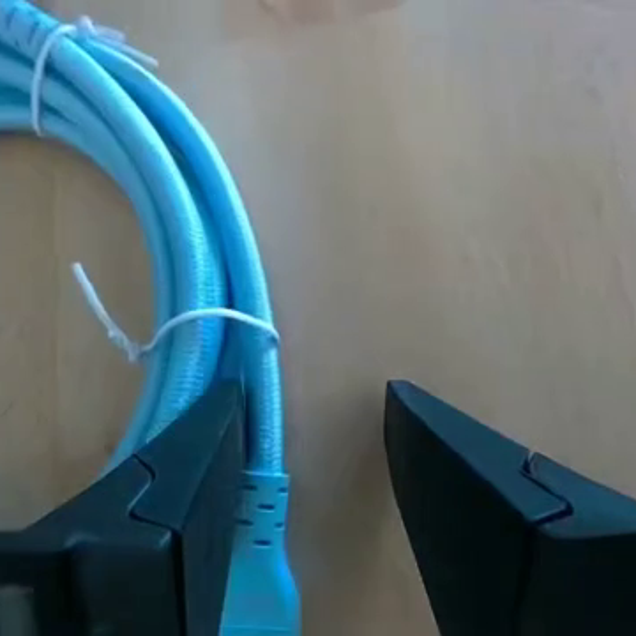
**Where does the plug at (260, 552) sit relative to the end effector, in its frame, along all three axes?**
left by 12 millimeters, down by 14 millimeters and back by 21 millimeters

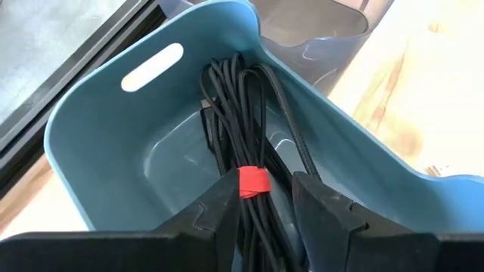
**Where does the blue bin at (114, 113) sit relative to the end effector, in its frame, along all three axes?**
left by 100 millimeters, up by 14 millimeters and forward by 67 millimeters

